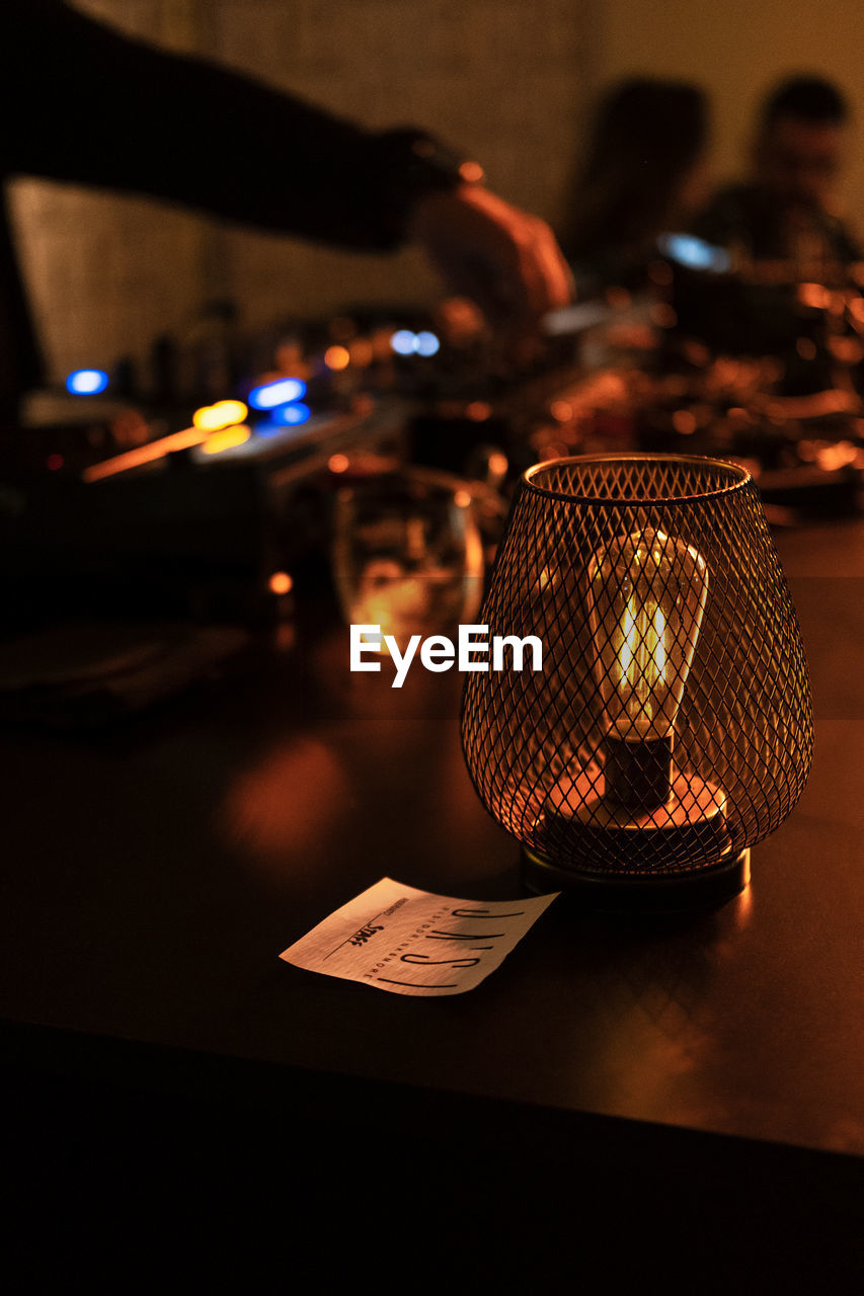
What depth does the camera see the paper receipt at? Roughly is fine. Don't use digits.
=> eighty-four centimetres
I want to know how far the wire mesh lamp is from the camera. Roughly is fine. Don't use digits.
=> eighty-three centimetres
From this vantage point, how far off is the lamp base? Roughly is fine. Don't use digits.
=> eighty-four centimetres
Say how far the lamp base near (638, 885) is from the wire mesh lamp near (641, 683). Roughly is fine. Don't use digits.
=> nine centimetres
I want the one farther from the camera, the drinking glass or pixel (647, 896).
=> the drinking glass
